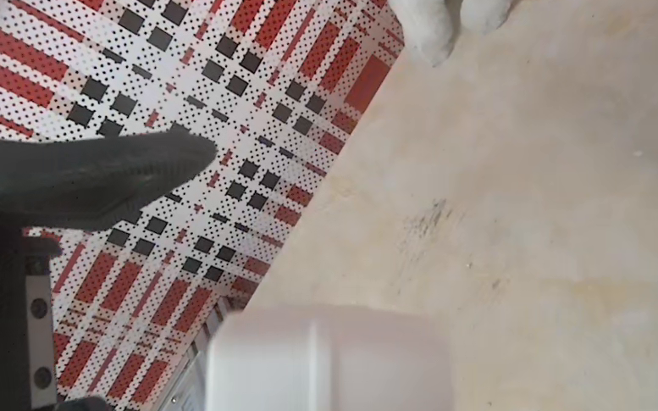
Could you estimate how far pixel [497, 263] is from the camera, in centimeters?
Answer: About 46.6 centimeters.
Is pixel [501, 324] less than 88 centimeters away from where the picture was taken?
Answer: Yep
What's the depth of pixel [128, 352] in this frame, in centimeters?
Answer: The depth is 76.8 centimeters.
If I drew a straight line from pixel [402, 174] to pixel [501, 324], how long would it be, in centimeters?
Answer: Approximately 19.4 centimeters.
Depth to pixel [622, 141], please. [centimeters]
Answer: Its depth is about 42.1 centimeters.
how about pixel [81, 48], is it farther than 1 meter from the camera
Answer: Nope
